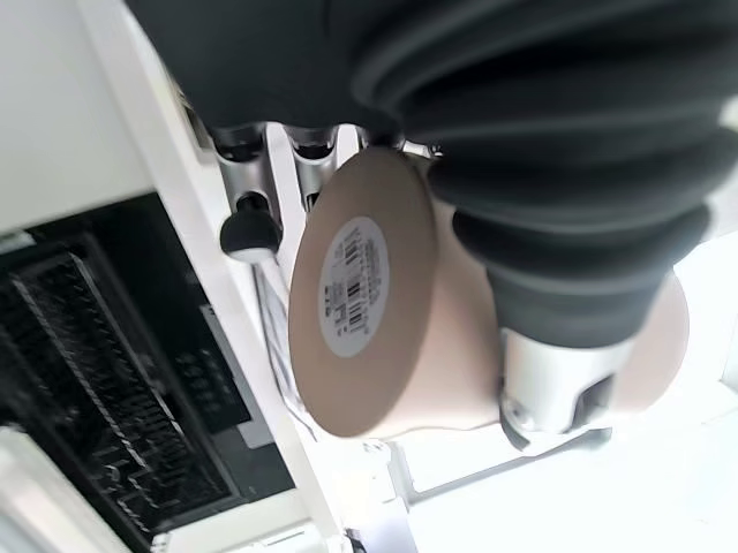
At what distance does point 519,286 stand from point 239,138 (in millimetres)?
93

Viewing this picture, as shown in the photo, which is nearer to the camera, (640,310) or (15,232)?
(640,310)

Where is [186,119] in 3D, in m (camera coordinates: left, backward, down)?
(0.255, -0.485, -0.236)

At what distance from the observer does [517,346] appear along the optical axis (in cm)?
7.6

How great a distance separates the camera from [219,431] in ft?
2.012

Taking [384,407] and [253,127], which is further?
[253,127]

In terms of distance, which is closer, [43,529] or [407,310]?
[407,310]

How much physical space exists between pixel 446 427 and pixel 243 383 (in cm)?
55.4

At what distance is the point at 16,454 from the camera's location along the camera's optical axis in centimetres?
31.5

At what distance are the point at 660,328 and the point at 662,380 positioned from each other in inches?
0.96

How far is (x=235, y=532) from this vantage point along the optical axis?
701 millimetres

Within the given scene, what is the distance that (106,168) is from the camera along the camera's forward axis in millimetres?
438

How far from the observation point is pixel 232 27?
0.061 metres

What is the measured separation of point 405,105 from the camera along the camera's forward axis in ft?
0.206

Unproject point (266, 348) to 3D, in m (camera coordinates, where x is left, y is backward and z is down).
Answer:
(0.167, -0.550, 0.084)

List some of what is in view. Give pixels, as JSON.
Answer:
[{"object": "pink cup", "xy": [379, 311]}]

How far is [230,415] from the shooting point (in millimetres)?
605

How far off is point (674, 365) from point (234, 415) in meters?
0.613
